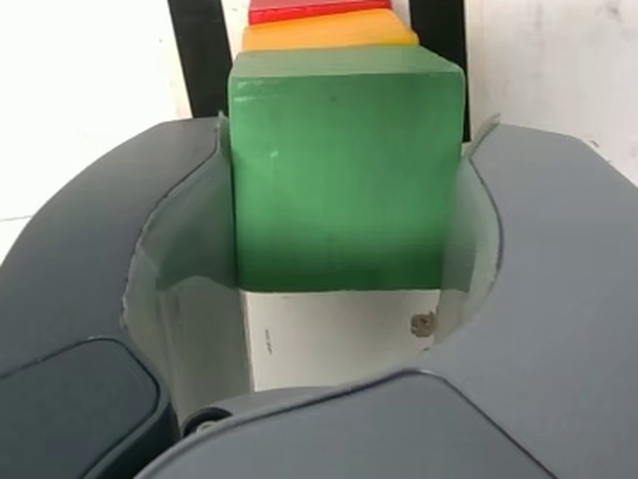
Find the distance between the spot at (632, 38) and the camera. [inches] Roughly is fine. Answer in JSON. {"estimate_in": 9}
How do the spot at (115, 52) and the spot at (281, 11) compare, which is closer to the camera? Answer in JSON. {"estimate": "spot at (281, 11)"}
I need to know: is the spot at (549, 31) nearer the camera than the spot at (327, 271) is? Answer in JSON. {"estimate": false}
